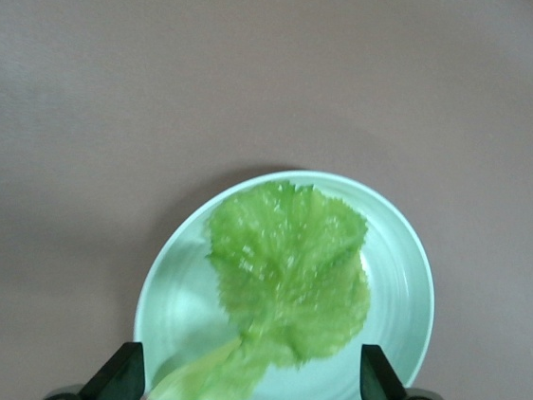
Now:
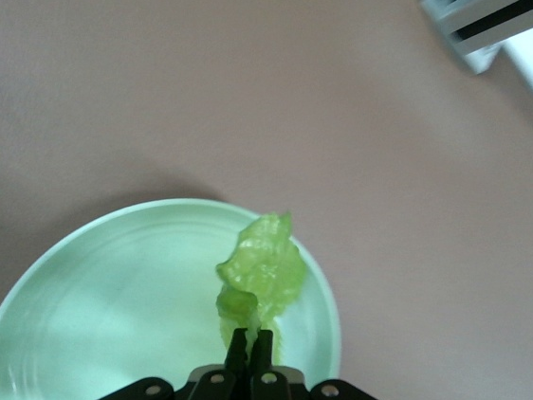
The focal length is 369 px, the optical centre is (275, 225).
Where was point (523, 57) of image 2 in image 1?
out of view
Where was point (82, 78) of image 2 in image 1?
[171, 76]
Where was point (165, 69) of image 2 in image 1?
[240, 53]
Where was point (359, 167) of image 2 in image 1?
[435, 116]
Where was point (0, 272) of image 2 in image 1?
[133, 257]
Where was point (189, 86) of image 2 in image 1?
[263, 66]
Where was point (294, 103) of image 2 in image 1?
[363, 63]
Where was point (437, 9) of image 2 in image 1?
out of view
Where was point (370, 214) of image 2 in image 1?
[449, 162]
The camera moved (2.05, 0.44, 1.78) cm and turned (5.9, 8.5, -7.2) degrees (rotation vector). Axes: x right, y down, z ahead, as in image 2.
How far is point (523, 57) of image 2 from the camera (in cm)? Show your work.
Match in image 1: out of view, so can't triangulate
Depth by eye ≈ 31.9 cm
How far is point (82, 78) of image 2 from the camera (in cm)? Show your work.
Match in image 1: (171, 76)
Lens distortion: small
Corrected for the turn = (171, 76) rotated by (-5.9, -8.5, 7.2) degrees = (132, 97)
Shift in x = 132 - 82 = 50 px
Pixels from centre = 132 - 275 = -143 px
Depth = (focal length · move right - pixels from centre · move ahead) / shift = (369 · 2.05 - (-143) · 1.78) / 50 = (756.45 - (-254.54)) / 50 = 1010.99 / 50 = 20.2 cm
